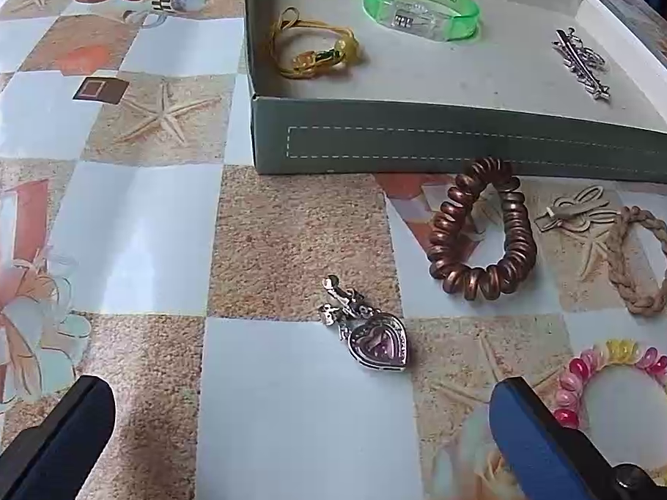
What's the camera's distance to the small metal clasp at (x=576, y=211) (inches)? 6.9 inches.
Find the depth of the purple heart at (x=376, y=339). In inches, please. I'd estimate 5.3 inches.
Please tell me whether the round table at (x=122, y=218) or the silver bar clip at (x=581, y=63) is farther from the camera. The silver bar clip.
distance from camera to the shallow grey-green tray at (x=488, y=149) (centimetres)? Maybe 17.0 centimetres.
